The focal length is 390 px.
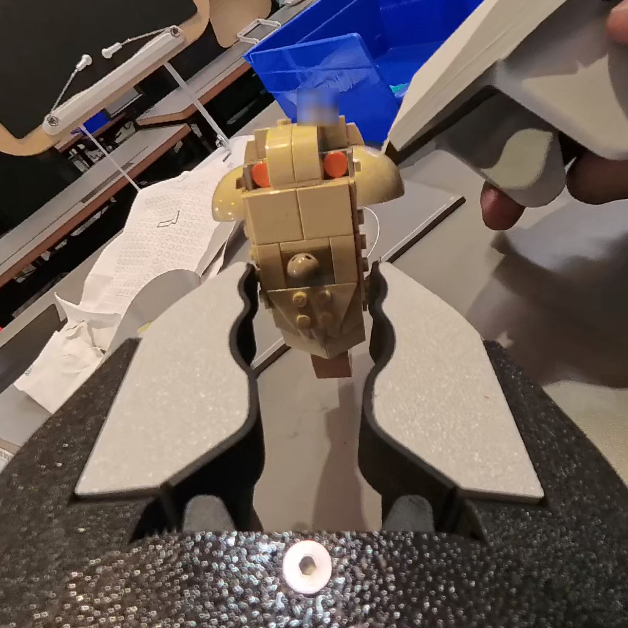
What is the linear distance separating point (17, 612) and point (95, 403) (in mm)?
34

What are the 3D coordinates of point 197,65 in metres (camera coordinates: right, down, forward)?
(-0.661, -1.419, 2.168)

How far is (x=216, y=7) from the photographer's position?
162.5 centimetres

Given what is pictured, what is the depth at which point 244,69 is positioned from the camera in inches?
64.10

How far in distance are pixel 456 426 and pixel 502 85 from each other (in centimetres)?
9.4

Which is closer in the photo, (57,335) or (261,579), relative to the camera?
(261,579)

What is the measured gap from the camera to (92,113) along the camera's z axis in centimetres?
49.1

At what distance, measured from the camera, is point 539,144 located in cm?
14.3

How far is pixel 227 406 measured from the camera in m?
0.076

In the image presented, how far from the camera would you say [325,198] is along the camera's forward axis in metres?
0.114

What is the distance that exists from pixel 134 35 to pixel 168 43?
1.62 inches

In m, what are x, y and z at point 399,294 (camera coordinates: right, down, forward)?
(0.024, -0.006, 0.108)

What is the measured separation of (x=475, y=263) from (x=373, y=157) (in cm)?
12.9

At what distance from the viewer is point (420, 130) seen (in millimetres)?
115

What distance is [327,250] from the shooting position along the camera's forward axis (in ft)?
0.398

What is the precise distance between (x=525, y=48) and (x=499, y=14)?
0.45 inches

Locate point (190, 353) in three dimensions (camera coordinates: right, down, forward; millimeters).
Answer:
(-28, 9, 88)

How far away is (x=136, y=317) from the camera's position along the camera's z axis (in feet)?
1.009

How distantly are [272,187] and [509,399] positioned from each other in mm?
84
